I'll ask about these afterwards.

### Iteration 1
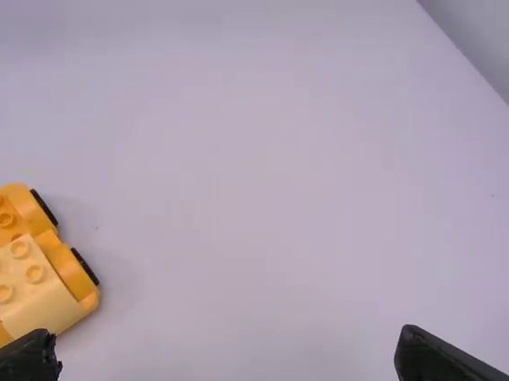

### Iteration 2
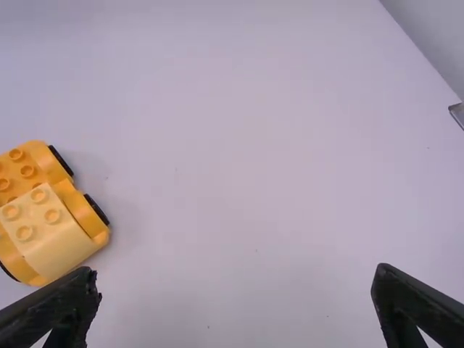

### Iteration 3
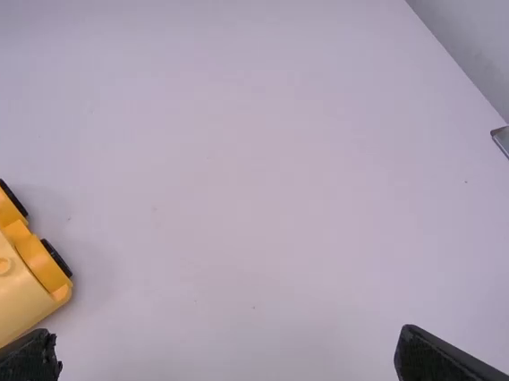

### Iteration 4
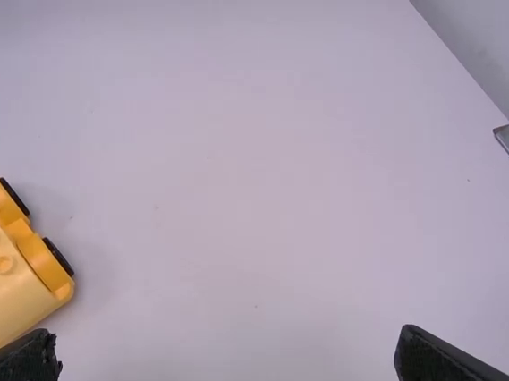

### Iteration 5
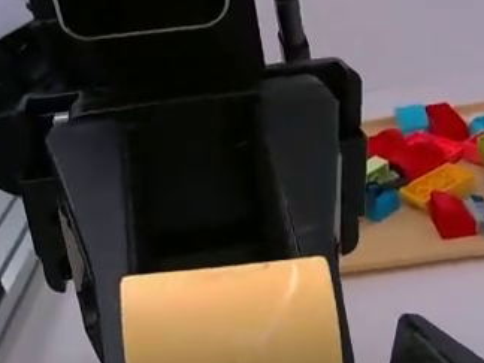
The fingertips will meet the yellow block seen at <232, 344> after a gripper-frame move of 6mm right, 5mm up and 3mm back.
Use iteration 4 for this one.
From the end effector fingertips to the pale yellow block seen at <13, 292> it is 125mm.
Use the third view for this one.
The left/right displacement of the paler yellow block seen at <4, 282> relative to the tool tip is 106mm left.
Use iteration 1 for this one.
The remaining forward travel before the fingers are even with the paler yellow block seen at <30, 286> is 70mm.
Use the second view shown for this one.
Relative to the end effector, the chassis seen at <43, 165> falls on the left.
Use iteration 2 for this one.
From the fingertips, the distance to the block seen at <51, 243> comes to 127mm.
